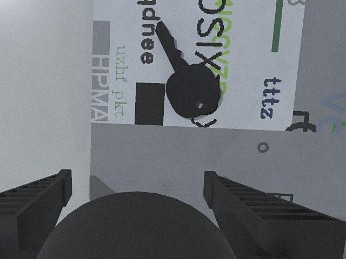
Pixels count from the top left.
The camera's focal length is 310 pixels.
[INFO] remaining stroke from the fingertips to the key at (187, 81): 0.014 meters
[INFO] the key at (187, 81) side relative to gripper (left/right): right
